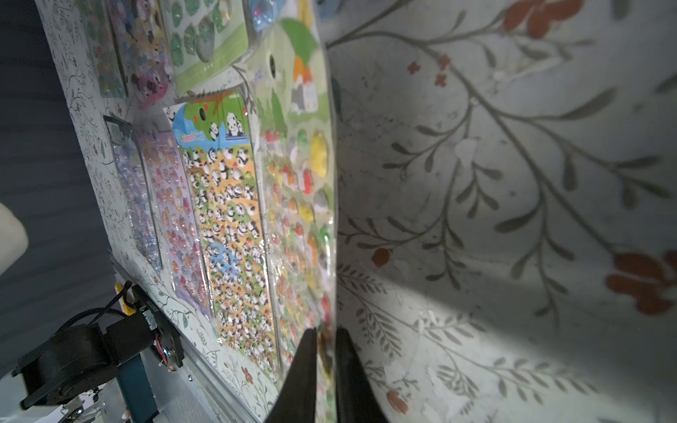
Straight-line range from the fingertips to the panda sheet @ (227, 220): 13.5 centimeters.
